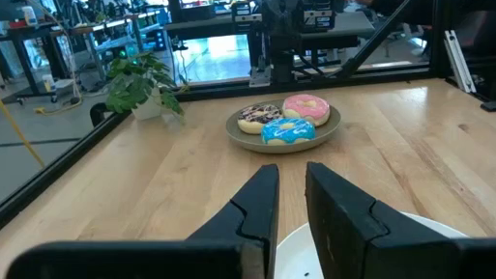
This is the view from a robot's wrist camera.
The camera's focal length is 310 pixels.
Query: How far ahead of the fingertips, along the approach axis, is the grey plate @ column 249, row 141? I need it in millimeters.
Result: The along-axis distance from the fingertips to the grey plate @ column 249, row 141 works out to 352 mm.
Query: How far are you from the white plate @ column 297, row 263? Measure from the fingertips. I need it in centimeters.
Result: The gap from the gripper tips to the white plate @ column 297, row 263 is around 19.7 cm.
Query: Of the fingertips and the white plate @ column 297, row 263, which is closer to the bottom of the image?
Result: The white plate @ column 297, row 263 is nearer the bottom of the image than the fingertips.
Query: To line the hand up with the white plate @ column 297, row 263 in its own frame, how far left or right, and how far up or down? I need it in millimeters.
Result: The alignment correction needed for the white plate @ column 297, row 263 in the gripper frame is 22 mm to the right and 158 mm down.
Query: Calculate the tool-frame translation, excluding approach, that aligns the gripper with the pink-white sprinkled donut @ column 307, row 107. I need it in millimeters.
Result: To center the pink-white sprinkled donut @ column 307, row 107 on the tool axis, the gripper moves 67 mm to the right and 106 mm down.
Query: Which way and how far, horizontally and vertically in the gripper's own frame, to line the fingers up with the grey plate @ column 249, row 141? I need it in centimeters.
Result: In the gripper's frame, pointing the fingers straight at the grey plate @ column 249, row 141 calls for a shift of 2.7 cm to the left and 15.0 cm down.
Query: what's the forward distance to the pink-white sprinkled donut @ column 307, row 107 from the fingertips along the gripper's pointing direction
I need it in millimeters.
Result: Depth-wise, along the approach, the pink-white sprinkled donut @ column 307, row 107 lies in front of the fingers by 388 mm.
